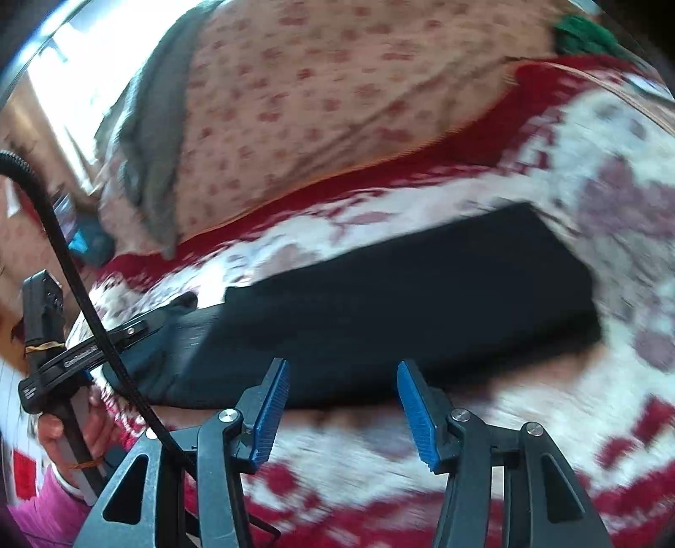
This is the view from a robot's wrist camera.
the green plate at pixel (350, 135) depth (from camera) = green plate not found
